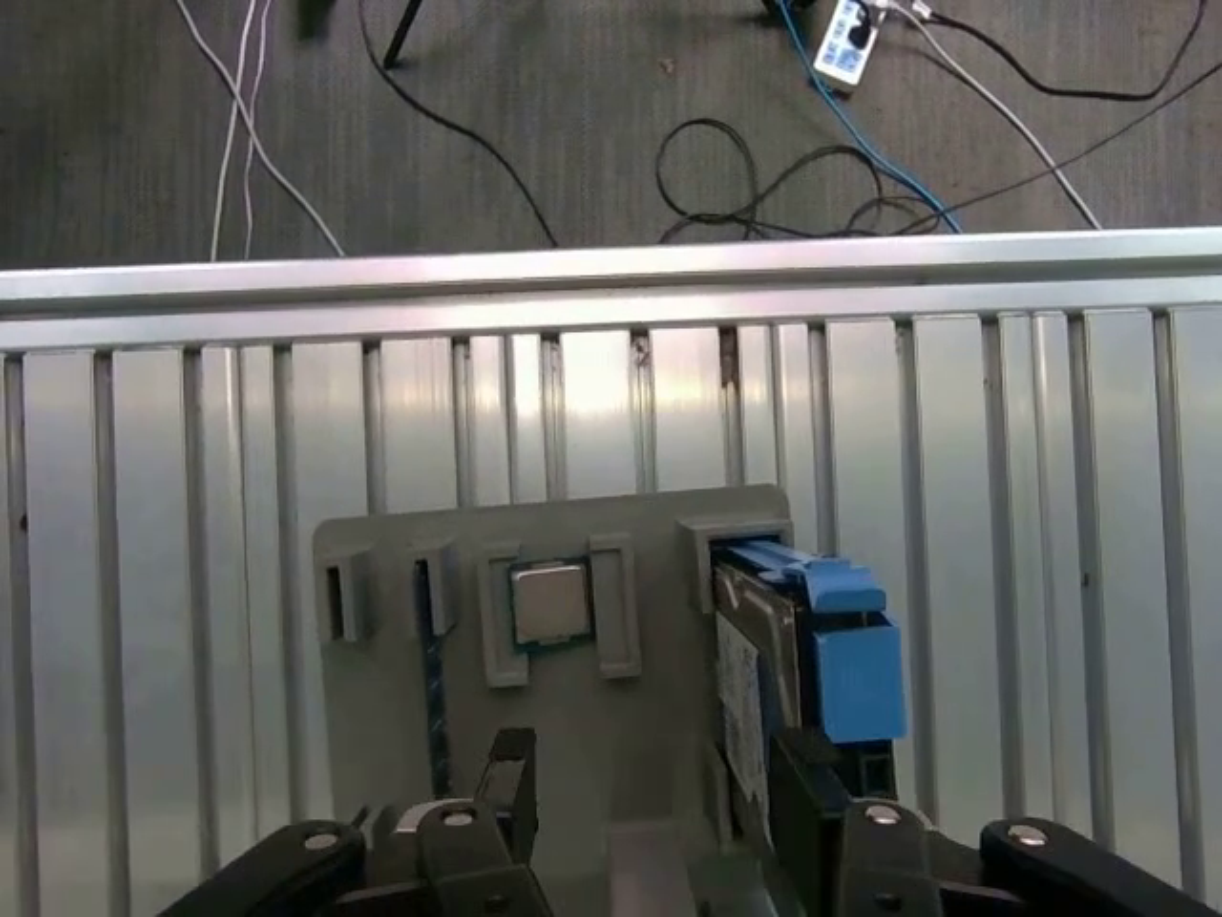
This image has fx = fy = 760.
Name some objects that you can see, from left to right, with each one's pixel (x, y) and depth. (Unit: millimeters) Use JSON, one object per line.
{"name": "hard drive", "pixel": [804, 640], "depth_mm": 181}
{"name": "white power strip", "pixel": [837, 60], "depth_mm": 1182}

